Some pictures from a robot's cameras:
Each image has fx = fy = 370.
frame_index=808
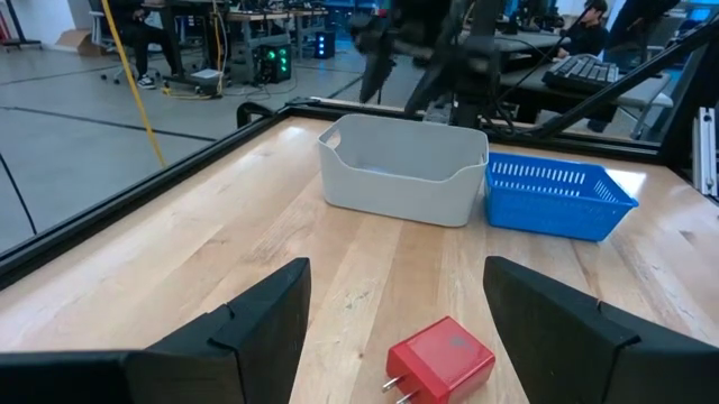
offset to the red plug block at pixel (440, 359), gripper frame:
Right 0.039 metres / down 0.116 metres / forward 0.087 metres.
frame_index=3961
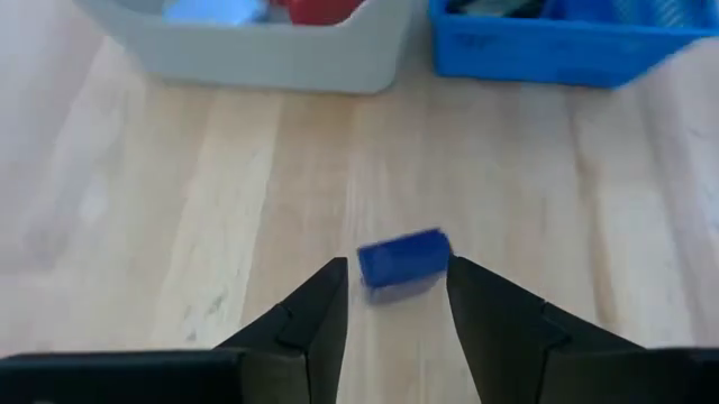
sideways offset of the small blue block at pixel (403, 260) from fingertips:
Right 0.006 metres.
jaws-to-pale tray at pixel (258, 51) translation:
Left 0.068 metres / up 0.068 metres / forward 0.122 metres.
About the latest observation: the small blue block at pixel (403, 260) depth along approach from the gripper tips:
0.029 metres.
